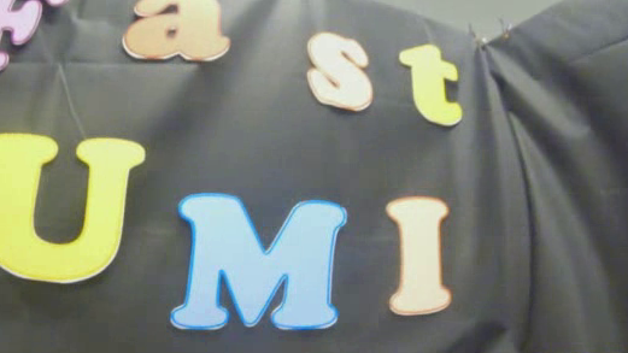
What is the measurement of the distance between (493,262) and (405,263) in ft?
1.145

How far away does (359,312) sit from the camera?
0.825 meters

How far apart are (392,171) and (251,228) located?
0.409 metres

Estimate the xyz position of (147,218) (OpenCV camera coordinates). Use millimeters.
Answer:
(-317, 92, 686)

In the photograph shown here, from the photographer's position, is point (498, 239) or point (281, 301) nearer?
point (281, 301)

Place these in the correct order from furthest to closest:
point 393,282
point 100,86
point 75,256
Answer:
1. point 393,282
2. point 100,86
3. point 75,256

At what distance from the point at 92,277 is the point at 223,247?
268mm

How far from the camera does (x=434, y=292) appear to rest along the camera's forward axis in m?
0.915

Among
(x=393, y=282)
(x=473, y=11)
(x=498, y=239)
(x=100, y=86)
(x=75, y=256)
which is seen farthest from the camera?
(x=473, y=11)

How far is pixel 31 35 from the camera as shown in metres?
0.660

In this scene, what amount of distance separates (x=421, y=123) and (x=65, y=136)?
912mm

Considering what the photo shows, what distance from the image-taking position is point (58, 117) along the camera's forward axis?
650 millimetres

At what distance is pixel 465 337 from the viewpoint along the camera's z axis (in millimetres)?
931

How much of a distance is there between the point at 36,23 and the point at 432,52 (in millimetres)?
1182

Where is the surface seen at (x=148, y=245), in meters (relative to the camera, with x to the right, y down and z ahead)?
(-0.311, 0.150, 0.675)

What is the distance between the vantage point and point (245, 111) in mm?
842

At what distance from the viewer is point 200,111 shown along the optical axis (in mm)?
795

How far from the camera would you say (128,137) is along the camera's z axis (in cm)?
71.0

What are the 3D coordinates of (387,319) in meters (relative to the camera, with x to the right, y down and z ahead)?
(0.194, 0.370, 0.849)

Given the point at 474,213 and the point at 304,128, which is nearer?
the point at 304,128

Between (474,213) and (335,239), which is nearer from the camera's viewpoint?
(335,239)

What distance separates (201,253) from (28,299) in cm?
36.3

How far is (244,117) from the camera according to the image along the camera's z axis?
836 millimetres
